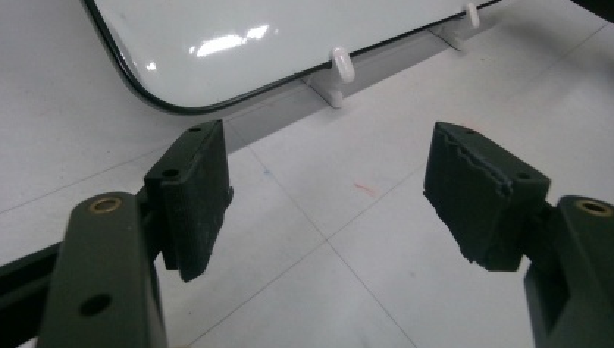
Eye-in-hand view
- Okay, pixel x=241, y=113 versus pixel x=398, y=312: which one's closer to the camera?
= pixel x=398, y=312
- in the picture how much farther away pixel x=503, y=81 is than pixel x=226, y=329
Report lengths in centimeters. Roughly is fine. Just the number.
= 16
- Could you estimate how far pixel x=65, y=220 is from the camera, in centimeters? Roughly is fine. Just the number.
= 14
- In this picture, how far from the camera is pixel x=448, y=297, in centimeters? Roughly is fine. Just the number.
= 16
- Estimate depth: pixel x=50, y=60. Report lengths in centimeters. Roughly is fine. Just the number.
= 19
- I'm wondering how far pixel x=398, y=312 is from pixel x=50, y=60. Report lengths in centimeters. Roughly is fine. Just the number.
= 24
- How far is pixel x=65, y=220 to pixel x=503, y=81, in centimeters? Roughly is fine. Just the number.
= 34
